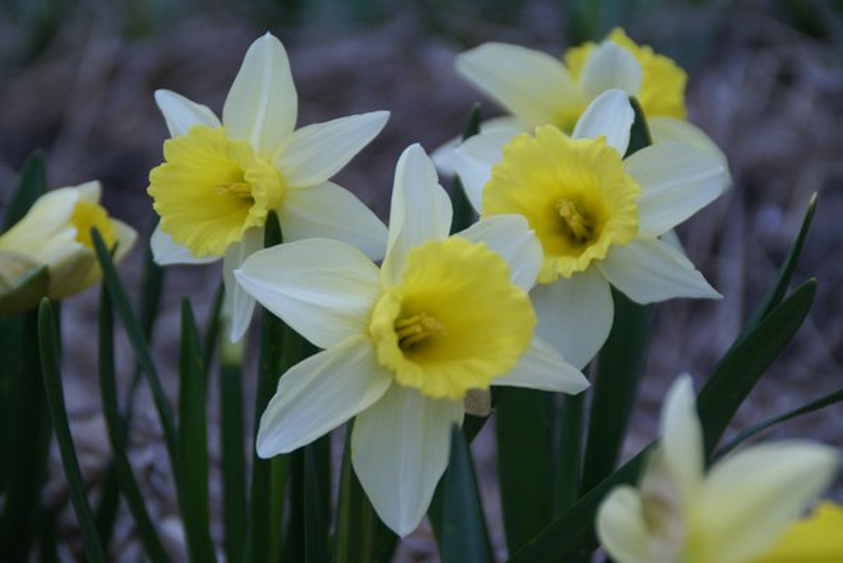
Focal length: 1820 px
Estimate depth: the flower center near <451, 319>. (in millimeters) Its depth is about 465 millimeters.
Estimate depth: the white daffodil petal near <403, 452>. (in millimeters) Its depth is about 458 millimeters.
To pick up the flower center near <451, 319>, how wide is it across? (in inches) That'd be about 1.6 inches.
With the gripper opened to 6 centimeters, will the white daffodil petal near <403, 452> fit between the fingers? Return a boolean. True
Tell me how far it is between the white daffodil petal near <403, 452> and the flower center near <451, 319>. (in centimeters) Roughly 3.6 centimeters in a straight line.
